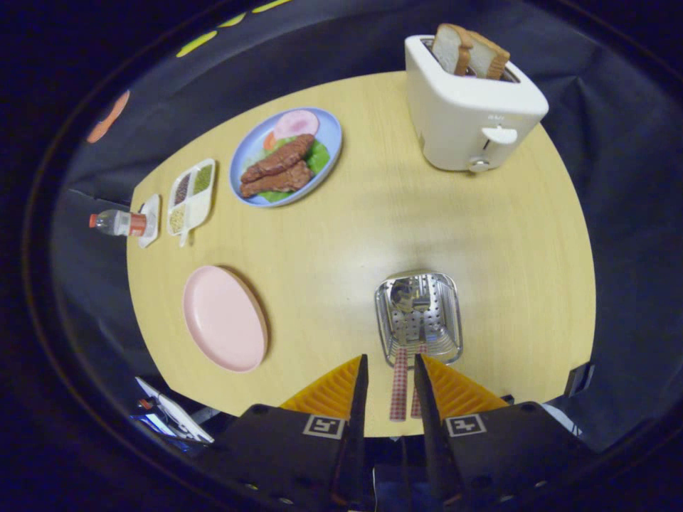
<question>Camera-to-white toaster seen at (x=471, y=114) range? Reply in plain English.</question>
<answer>Roughly 13.6 centimetres.</answer>
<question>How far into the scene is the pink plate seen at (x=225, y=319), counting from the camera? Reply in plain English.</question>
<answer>I'd estimate 35.6 centimetres.</answer>
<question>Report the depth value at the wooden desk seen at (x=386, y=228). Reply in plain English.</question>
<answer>That's 30.0 centimetres.</answer>
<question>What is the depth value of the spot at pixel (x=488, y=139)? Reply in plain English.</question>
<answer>Around 16.1 centimetres.</answer>
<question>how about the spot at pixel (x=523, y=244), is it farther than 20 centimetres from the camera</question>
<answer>Yes</answer>
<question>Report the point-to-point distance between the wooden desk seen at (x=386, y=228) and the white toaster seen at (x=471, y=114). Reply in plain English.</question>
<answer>My estimate is 19.7 centimetres.</answer>
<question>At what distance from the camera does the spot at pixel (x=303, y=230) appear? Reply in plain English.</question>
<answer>Depth: 33.1 centimetres.</answer>
